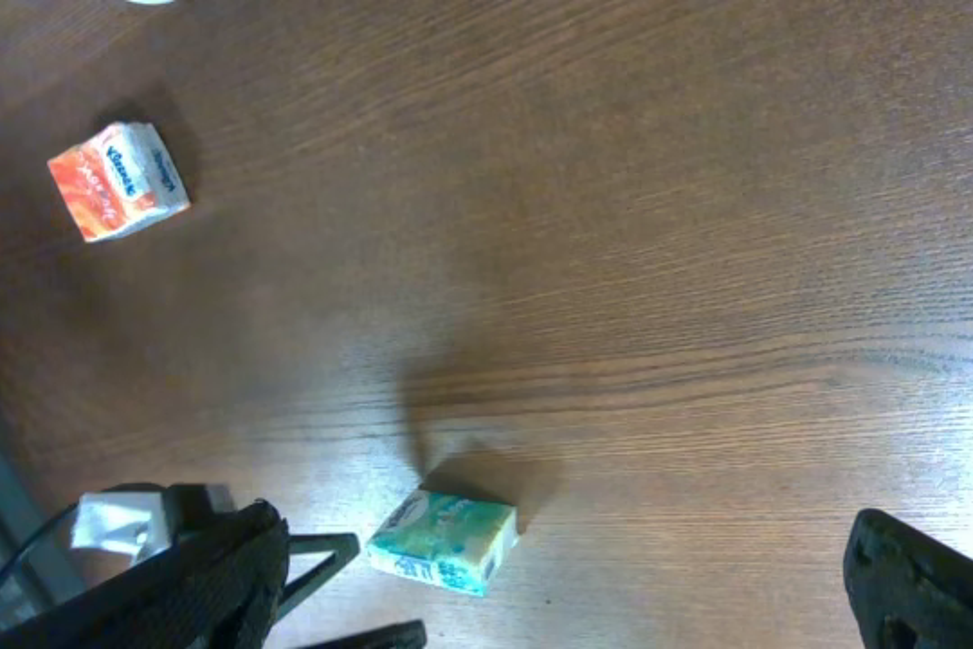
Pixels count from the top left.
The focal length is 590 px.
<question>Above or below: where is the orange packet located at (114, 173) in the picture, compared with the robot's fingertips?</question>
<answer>The orange packet located at (114, 173) appears above the robot's fingertips in the picture.</answer>
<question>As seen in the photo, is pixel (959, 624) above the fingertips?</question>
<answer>No.</answer>
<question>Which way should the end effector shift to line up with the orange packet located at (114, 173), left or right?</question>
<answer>Left!</answer>
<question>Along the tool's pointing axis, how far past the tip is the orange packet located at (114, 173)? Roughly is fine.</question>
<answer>Around 28 cm forward.</answer>
